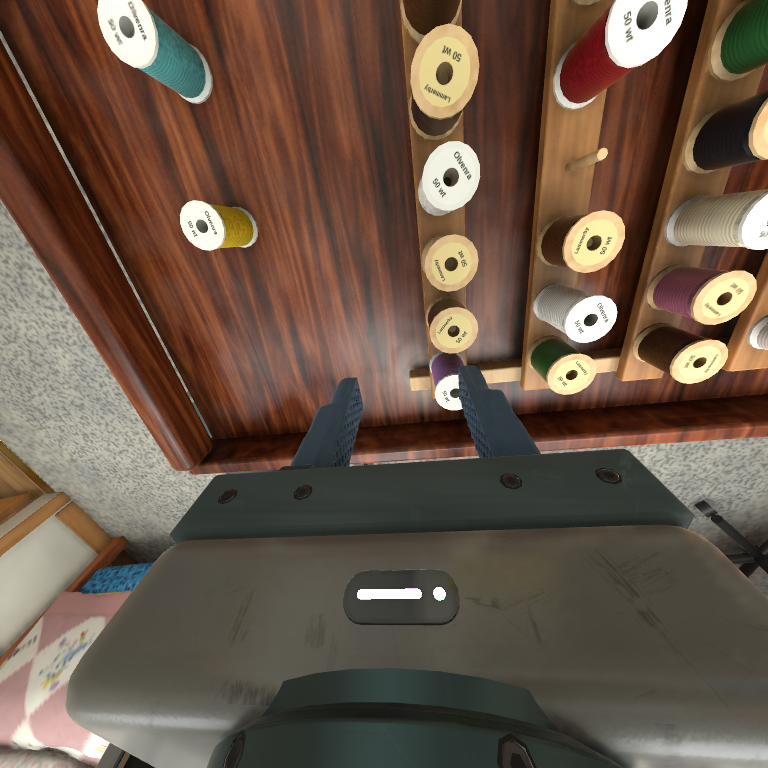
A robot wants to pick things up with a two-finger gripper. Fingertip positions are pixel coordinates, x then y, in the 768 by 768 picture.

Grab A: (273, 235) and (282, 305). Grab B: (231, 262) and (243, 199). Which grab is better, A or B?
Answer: B

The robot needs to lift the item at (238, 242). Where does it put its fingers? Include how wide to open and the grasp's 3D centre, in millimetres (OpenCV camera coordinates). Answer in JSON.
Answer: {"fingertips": [[219, 185], [234, 264]], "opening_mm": 52, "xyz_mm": [-117, -117, 214]}

